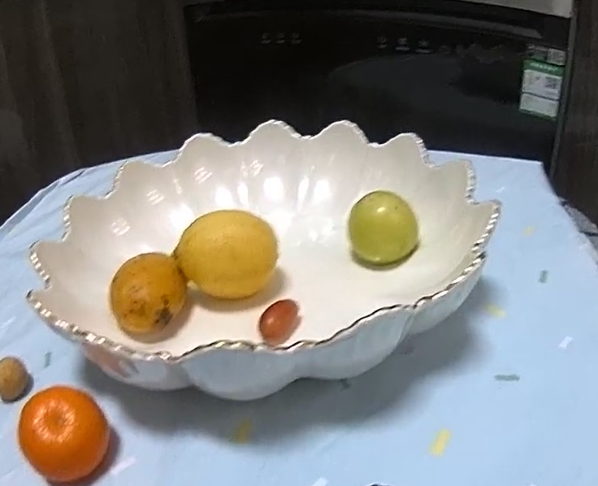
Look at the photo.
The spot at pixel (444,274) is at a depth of 0.282 meters.
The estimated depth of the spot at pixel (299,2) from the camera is 0.639 meters.
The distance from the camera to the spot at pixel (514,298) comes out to 0.301 meters.
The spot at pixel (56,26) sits 0.636 meters from the camera.
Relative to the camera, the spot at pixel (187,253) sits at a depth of 0.292 meters.
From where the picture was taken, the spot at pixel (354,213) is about 0.332 meters away.
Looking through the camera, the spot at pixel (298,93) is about 0.718 meters away.
